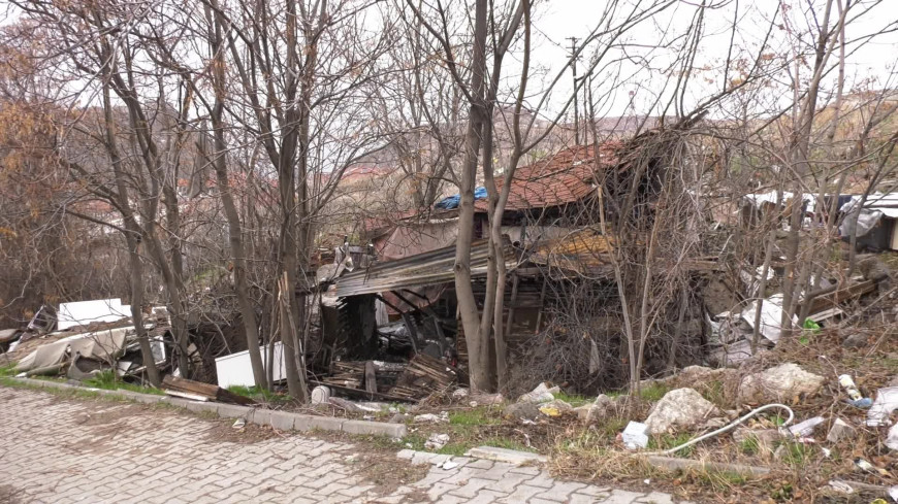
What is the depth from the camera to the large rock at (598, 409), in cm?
552.0
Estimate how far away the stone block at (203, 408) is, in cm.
758.6
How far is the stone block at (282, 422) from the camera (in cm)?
653.5
